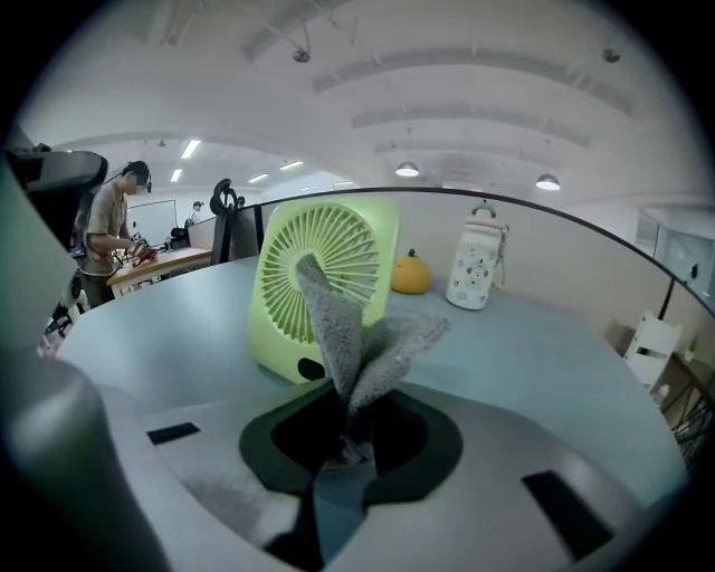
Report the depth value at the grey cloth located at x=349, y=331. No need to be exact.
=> about 76 mm
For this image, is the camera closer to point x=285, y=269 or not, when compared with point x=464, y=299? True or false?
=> true
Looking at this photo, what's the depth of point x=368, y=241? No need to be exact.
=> about 115 mm
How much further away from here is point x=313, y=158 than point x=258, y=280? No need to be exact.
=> about 2603 mm
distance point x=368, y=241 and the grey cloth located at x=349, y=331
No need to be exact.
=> about 66 mm
